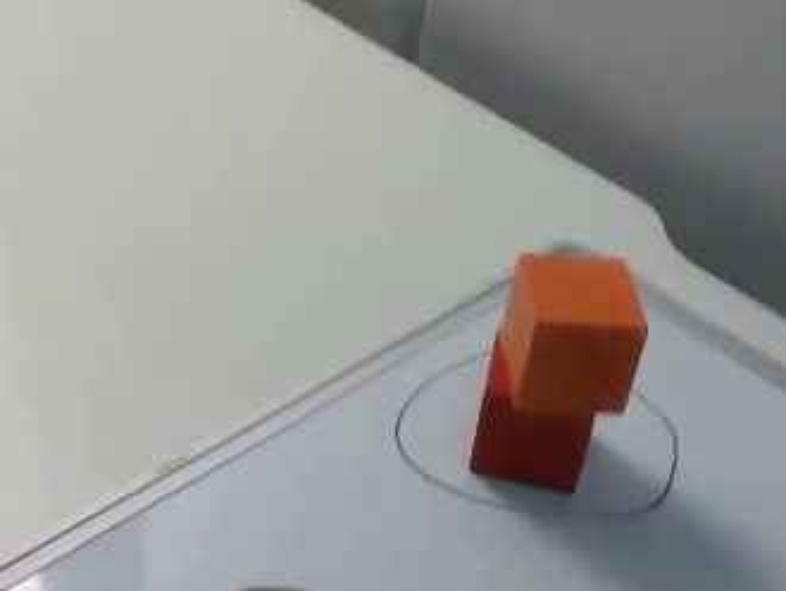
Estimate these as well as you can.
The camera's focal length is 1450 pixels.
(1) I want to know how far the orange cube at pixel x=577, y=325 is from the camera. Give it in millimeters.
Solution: Approximately 601 mm.
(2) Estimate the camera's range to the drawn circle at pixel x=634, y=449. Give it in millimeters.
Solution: Around 696 mm.
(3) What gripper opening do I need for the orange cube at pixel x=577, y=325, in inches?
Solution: Maybe 2.5 in.
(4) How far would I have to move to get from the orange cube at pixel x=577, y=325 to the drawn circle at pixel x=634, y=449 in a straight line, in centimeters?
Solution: Somewhere around 12.2 cm.
